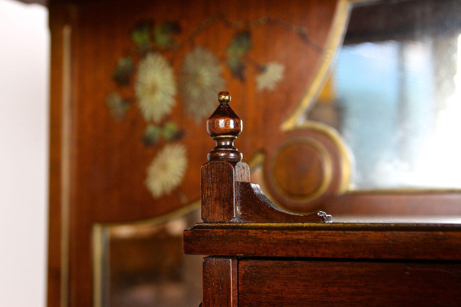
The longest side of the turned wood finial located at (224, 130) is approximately 4.5 centimetres.
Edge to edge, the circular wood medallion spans 6.4 centimetres.
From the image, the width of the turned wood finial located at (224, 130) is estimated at 2.2 centimetres.
